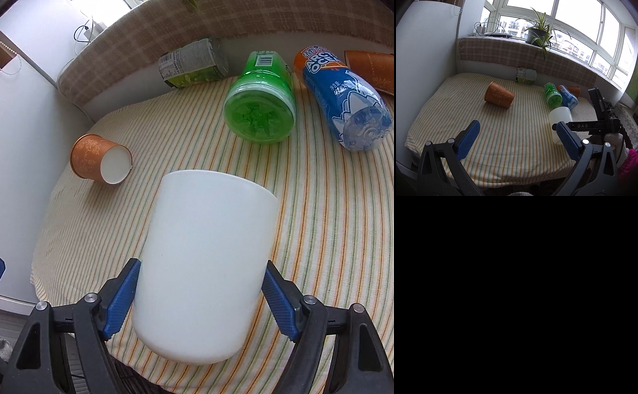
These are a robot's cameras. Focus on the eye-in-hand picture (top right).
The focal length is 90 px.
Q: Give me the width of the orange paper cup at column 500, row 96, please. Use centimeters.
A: 6.0cm
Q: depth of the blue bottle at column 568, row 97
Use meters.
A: 0.367m
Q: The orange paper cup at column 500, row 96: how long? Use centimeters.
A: 8.6cm
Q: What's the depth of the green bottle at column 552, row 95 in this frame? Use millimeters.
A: 340mm
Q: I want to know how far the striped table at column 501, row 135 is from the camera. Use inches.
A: 8.8in
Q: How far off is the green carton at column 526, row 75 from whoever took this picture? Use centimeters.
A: 44.2cm
